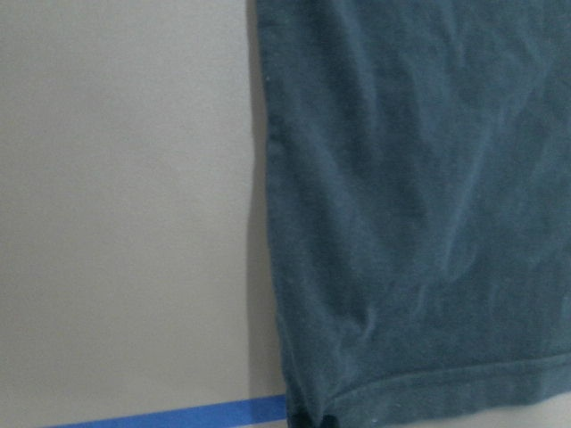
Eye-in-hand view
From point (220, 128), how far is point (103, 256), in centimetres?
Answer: That's roughly 6.3cm.
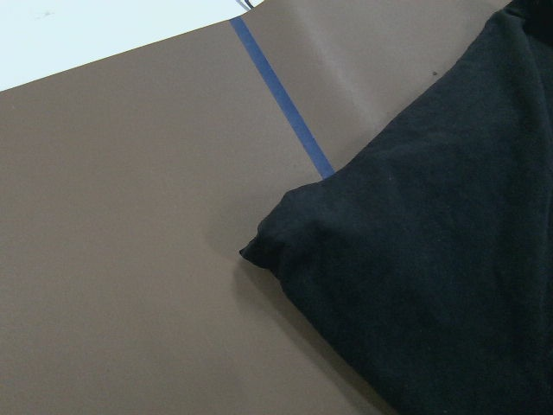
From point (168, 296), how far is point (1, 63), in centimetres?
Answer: That's roughly 22.6cm.
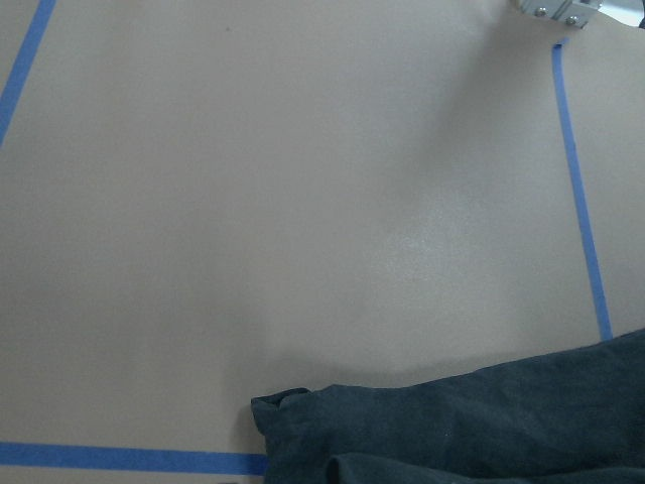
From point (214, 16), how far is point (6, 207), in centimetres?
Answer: That's roughly 19.4cm.
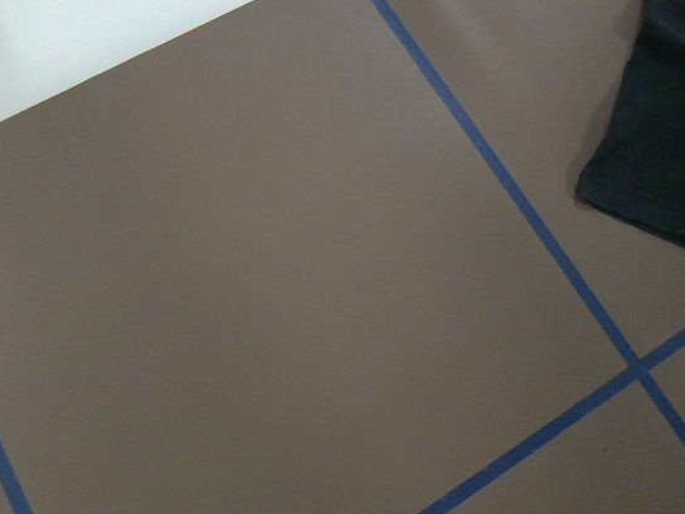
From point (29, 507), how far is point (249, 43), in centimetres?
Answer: That's roughly 36.5cm.
